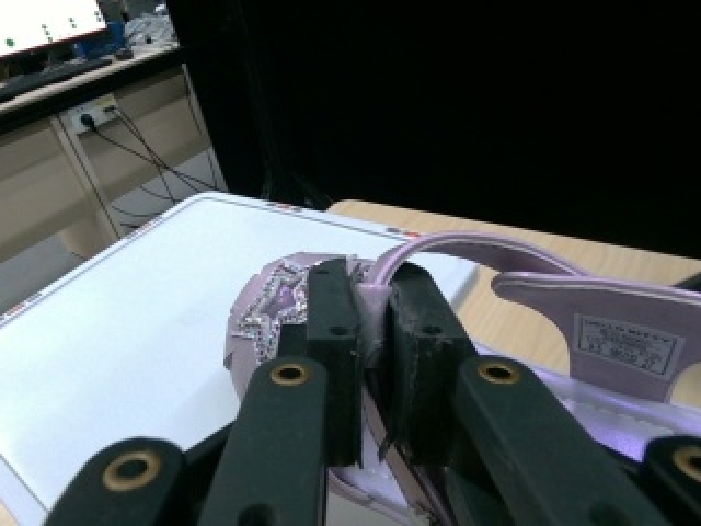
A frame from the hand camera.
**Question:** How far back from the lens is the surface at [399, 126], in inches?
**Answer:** approx. 48.8 in

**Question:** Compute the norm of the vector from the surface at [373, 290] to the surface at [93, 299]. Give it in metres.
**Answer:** approx. 0.263 m

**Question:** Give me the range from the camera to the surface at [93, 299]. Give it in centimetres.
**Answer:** approx. 30.3 cm

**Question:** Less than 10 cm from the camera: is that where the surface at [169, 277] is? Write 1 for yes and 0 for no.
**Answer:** 0

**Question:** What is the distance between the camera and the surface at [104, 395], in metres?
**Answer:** approx. 0.232 m

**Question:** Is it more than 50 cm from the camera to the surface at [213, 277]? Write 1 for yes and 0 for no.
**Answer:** 0

